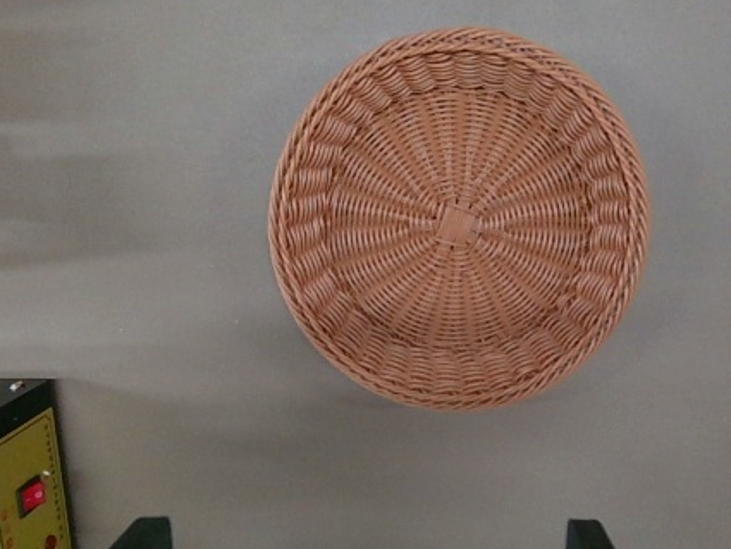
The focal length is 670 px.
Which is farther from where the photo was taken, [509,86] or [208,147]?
[208,147]

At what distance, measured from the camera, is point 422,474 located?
0.61 meters

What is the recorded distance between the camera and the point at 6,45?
58.3cm

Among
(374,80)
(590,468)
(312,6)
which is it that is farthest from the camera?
(590,468)

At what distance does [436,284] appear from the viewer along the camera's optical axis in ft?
1.85

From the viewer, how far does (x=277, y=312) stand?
0.59m

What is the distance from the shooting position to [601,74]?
1.765 ft

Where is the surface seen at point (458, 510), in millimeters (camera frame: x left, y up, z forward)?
(-87, -221, 608)

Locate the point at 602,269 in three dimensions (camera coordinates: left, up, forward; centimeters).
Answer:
(-19.2, 0.4, 52.5)

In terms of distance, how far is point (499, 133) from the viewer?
1.768 feet

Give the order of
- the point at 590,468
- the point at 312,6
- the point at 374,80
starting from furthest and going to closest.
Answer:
the point at 590,468 → the point at 312,6 → the point at 374,80

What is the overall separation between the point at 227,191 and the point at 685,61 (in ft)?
1.29

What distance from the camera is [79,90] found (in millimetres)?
583

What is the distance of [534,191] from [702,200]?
146 millimetres

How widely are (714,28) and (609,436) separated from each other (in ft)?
1.17

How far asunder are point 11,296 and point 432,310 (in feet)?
1.23

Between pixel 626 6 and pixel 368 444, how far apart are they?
43.1 cm

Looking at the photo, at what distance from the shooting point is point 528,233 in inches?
21.59

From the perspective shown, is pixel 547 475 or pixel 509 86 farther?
pixel 547 475

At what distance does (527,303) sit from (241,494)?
320mm

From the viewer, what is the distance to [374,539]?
24.46 inches

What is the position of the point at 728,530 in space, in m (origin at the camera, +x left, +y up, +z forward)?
(-0.342, -0.242, 0.586)
